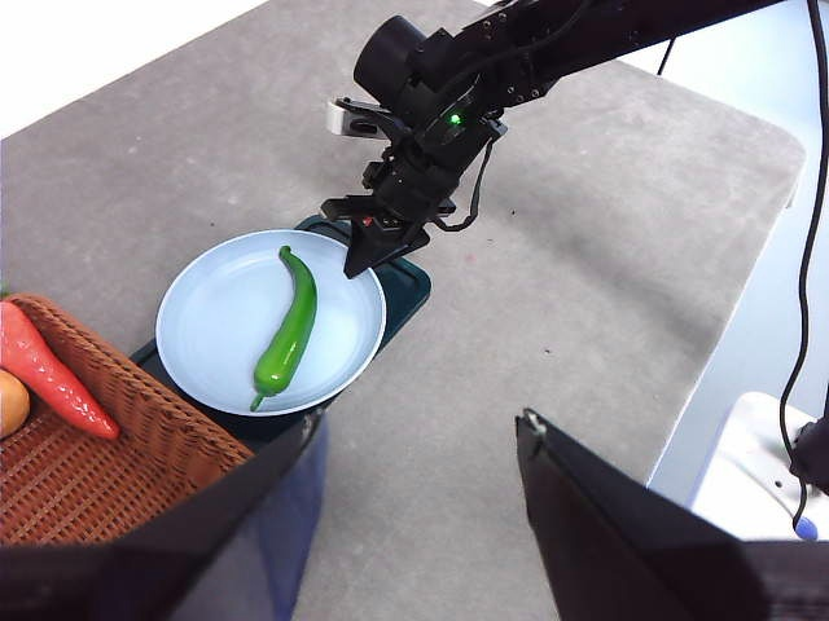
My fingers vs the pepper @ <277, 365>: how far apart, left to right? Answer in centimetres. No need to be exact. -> Left: 12 cm.
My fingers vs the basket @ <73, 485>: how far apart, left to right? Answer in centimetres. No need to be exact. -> Left: 26 cm.
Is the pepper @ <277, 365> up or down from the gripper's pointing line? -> Down.
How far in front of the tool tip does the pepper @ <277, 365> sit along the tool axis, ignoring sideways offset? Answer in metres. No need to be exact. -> About 0.34 m.
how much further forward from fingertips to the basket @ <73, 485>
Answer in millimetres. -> About 253 mm.
